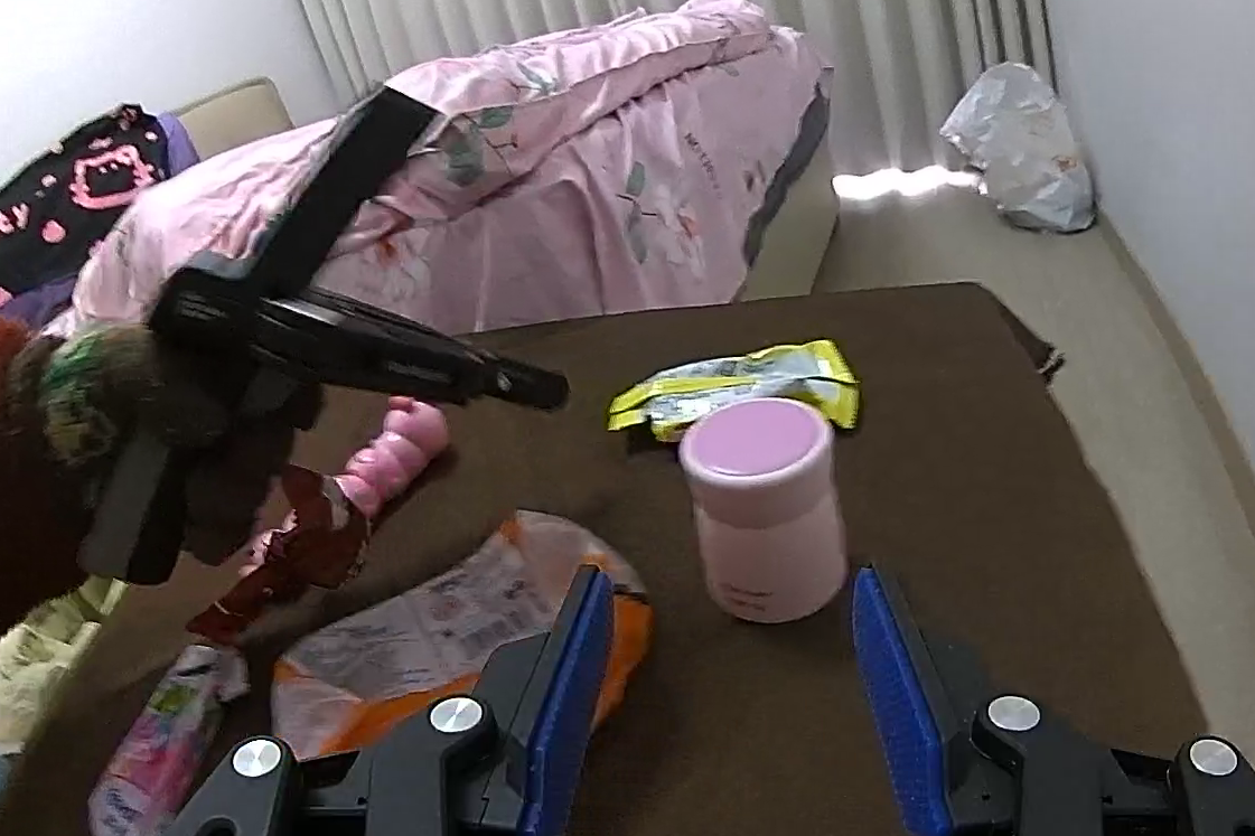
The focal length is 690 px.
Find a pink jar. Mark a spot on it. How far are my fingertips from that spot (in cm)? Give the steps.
Where the fingertips would meet: at (738, 602), depth ≈ 12.9 cm
Pink jar: at (752, 459), depth ≈ 21.9 cm
Forward = object depth − fingertip depth = 21.9 − 12.9 = 9.0 cm
Right of the fingertips ≈ 0.5 cm
Down from the fingertips ≈ -2.1 cm
Total distance = √(forward² + right² + down²) = √(9.0² + 0.5² + (-2.1)²) = 9.3 cm
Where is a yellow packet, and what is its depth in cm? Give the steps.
Location: (808, 373)
Opposite edges: (614, 399), (857, 382)
Apparent span = √((857 − 614)² + (399 − 382)²) = 244 px
Real span ≈ 13.2 cm
Distance from the camera = focal length × real span ÷ apparent span = 690 × 13.2 ÷ 244 = 37.3 cm
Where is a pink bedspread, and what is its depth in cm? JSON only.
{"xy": [603, 166], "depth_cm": 59.6}
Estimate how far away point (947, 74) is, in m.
1.935
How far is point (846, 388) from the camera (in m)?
0.353
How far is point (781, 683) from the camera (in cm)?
21.9
